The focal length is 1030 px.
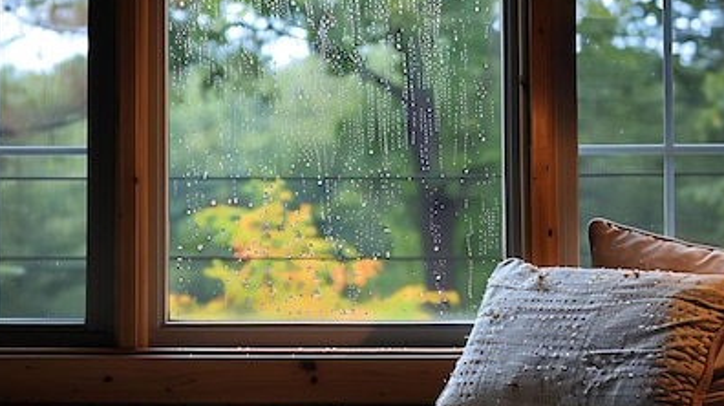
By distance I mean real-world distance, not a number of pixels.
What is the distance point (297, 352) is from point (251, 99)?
1.95 ft

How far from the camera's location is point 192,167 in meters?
2.39

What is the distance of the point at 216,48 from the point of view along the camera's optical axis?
7.86 ft

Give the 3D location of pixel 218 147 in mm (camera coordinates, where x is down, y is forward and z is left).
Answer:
(-131, 2395, 336)

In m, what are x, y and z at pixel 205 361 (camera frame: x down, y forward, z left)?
(0.35, 2.27, 0.35)

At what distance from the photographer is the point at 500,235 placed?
95.4 inches

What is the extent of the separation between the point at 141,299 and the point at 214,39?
2.06ft

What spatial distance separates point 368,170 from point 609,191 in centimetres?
56

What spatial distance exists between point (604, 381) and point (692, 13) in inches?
40.7

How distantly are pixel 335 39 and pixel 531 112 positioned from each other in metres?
0.48

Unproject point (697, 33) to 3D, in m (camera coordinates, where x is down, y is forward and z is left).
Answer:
(-0.39, 2.44, -0.77)

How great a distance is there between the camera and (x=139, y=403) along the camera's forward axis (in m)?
2.28

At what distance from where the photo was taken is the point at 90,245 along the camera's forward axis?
236 centimetres

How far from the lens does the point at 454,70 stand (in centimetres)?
242

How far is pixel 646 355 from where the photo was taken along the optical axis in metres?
1.81

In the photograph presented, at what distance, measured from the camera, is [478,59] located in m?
2.42

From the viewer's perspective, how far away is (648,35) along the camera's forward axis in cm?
244

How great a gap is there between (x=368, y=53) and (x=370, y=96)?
0.10 m
